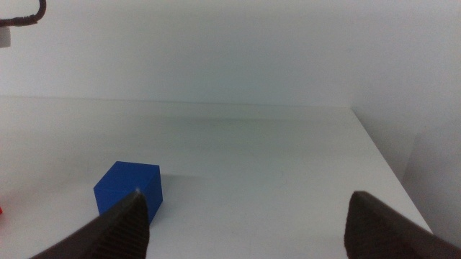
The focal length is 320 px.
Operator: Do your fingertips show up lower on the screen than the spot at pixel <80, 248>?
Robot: no
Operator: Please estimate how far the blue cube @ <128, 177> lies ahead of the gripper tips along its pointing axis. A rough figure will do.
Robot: around 21cm
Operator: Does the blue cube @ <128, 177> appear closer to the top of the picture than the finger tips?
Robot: yes
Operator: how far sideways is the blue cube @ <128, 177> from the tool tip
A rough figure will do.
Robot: 11cm to the left
